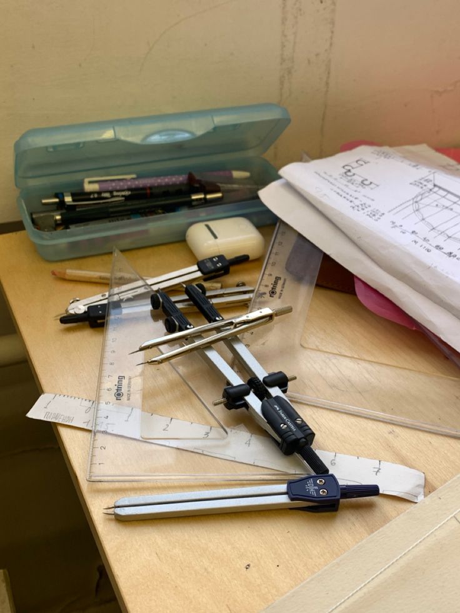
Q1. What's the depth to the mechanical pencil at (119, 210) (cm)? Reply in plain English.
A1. It's 64.4 centimeters away.

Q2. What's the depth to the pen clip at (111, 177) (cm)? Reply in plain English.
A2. It's 65.2 centimeters away.

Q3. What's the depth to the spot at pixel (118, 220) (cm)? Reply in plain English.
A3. It's 63.9 centimeters away.

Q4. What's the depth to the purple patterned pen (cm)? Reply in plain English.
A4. It's 65.5 centimeters away.

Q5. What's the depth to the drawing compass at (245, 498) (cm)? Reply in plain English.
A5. It's 46.5 centimeters away.

